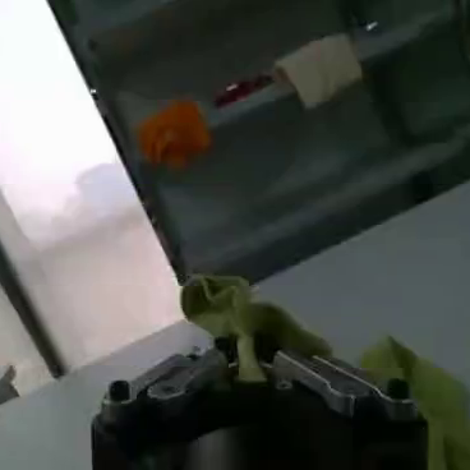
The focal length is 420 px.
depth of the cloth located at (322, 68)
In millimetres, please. 1157 mm
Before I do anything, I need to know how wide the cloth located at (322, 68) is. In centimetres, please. 19.7 cm
